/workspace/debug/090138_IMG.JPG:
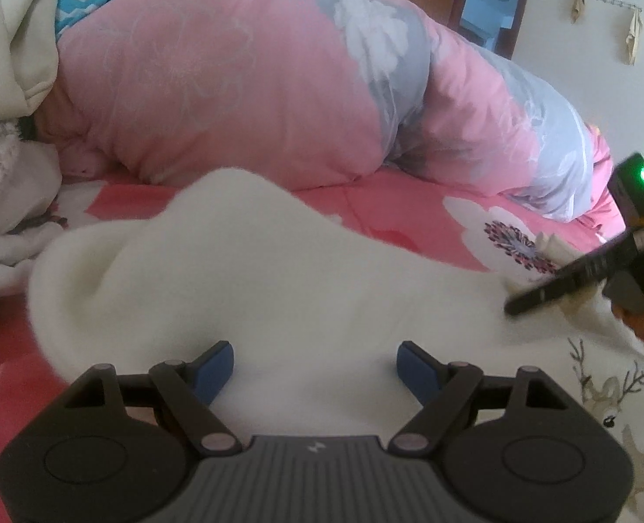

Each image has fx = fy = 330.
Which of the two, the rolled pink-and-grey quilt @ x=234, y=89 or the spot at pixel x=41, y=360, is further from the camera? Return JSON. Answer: {"estimate": "rolled pink-and-grey quilt @ x=234, y=89"}
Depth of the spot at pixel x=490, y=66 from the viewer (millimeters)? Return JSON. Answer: {"estimate_mm": 389}
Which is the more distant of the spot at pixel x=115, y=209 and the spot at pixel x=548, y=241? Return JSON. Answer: {"estimate": "spot at pixel x=548, y=241"}
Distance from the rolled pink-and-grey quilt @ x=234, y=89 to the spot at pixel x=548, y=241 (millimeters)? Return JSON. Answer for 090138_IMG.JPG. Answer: {"estimate_mm": 426}
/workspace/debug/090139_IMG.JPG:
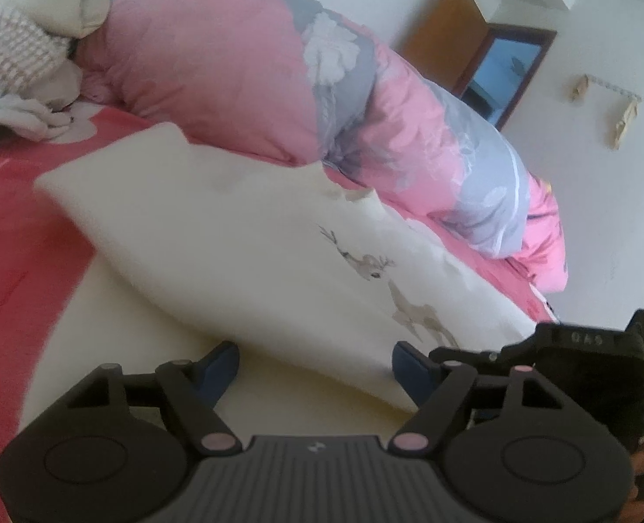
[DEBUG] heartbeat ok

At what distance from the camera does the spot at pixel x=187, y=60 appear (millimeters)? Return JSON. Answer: {"estimate_mm": 319}
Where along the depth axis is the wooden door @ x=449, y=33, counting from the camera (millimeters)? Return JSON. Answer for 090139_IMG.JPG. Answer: {"estimate_mm": 2001}
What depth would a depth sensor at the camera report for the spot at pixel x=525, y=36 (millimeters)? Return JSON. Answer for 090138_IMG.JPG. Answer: {"estimate_mm": 1435}
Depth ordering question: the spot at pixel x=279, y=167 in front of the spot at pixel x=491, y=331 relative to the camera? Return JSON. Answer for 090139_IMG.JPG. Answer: {"estimate": false}
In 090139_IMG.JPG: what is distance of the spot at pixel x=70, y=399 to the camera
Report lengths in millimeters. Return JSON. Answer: {"estimate_mm": 63}
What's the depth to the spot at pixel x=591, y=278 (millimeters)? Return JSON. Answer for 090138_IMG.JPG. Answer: {"estimate_mm": 180}
